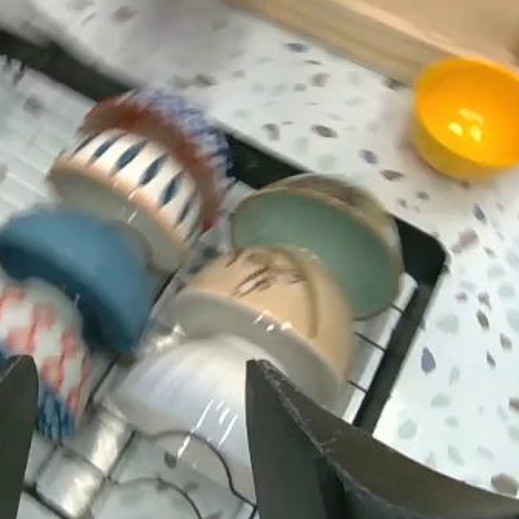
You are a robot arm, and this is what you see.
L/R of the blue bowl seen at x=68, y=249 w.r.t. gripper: left
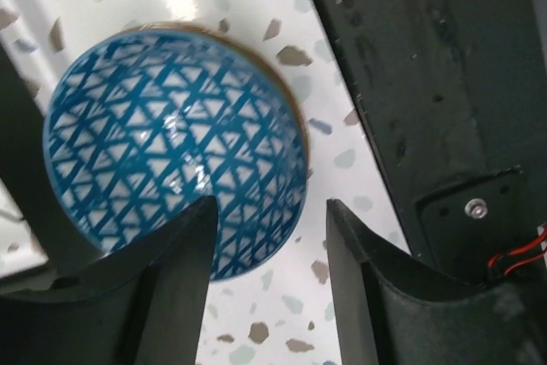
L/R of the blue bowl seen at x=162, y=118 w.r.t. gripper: left
